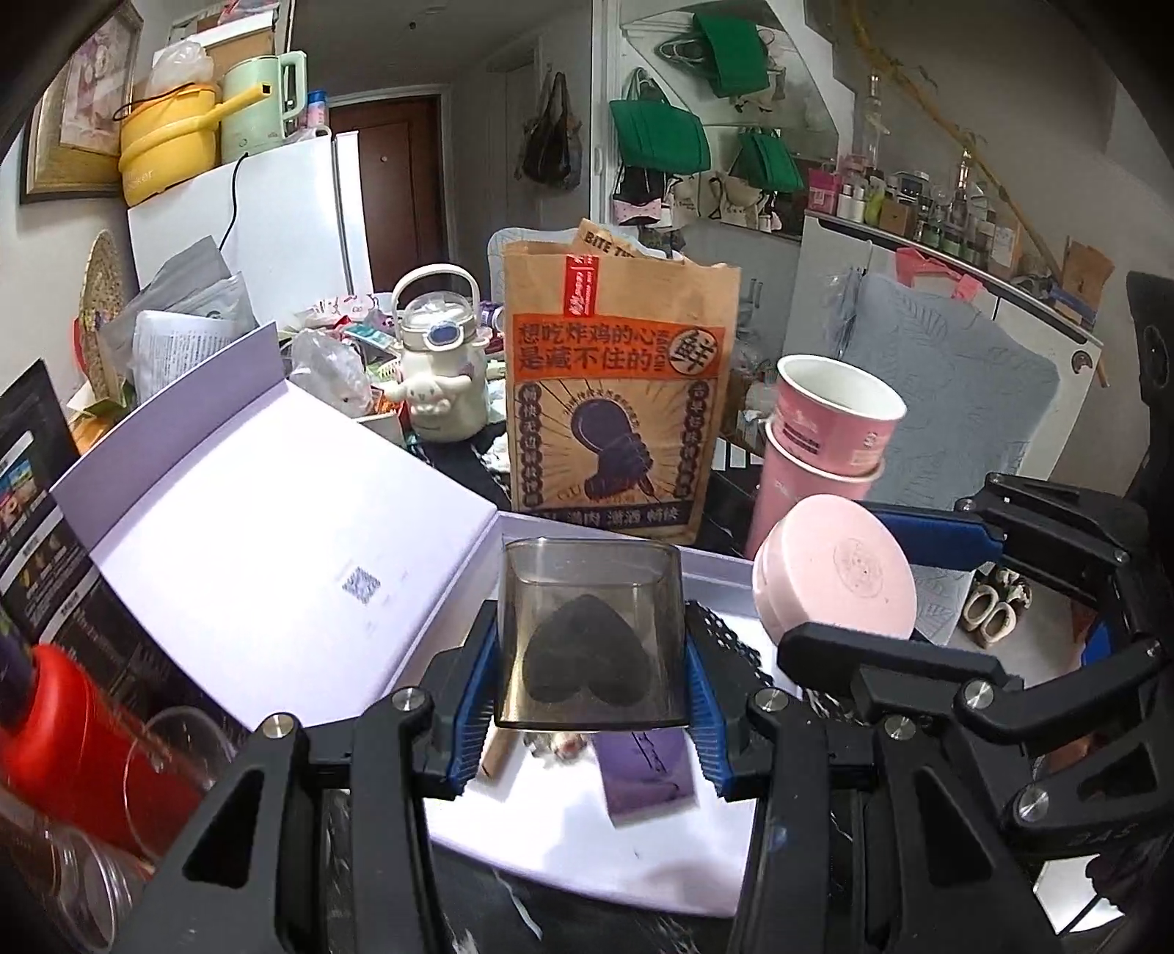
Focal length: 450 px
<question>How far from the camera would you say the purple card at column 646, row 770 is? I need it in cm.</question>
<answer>20.9 centimeters</answer>
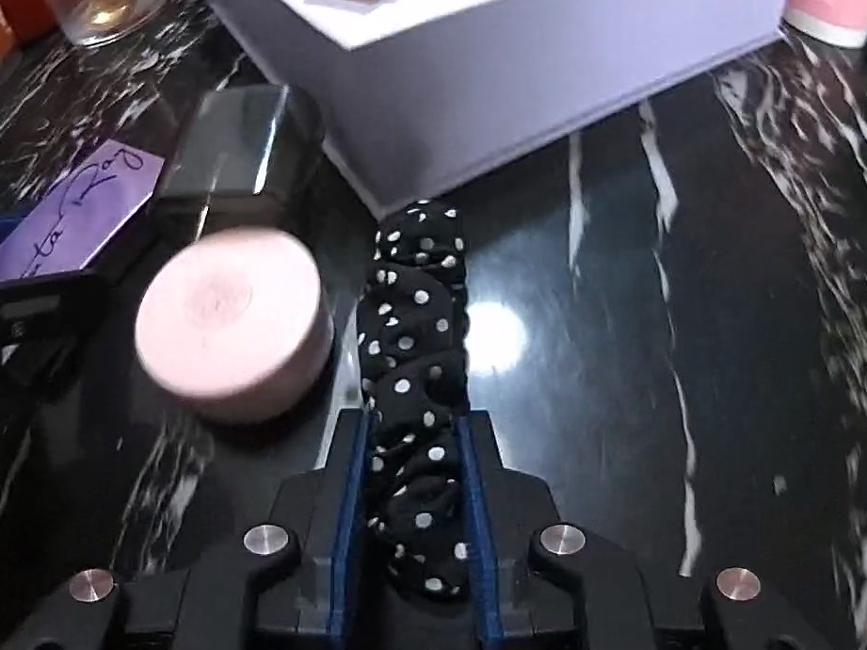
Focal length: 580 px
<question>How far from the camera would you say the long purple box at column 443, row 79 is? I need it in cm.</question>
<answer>15.1 centimeters</answer>
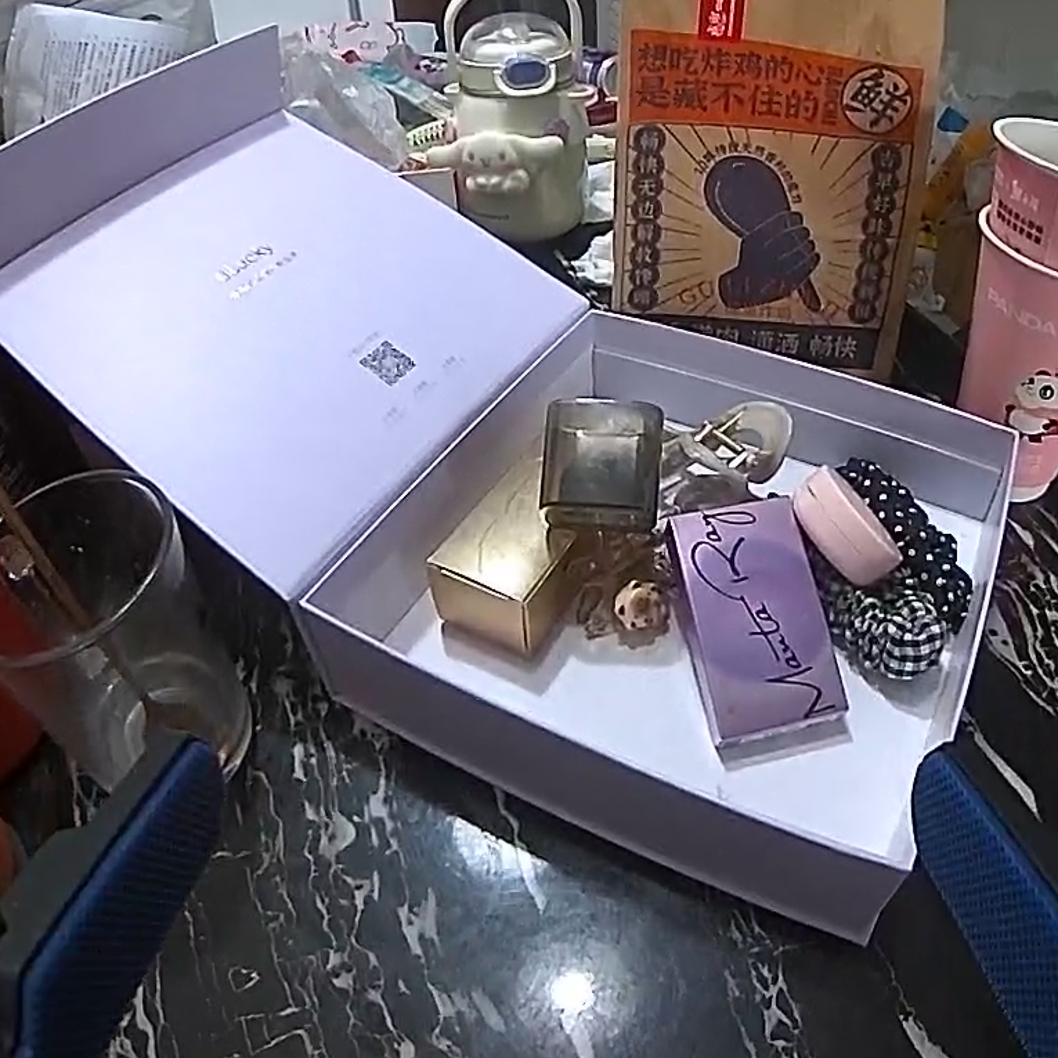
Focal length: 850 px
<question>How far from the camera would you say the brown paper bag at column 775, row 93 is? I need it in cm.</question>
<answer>34.5 centimeters</answer>
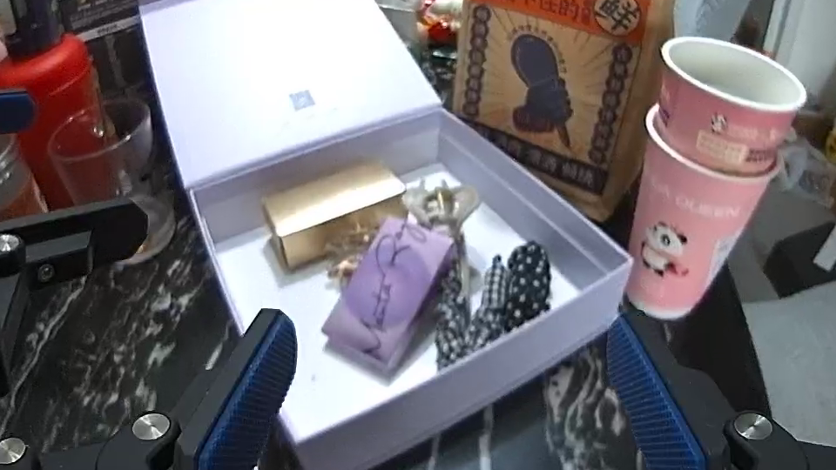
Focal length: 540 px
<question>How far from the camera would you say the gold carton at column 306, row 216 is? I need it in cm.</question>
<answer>36.4 centimeters</answer>
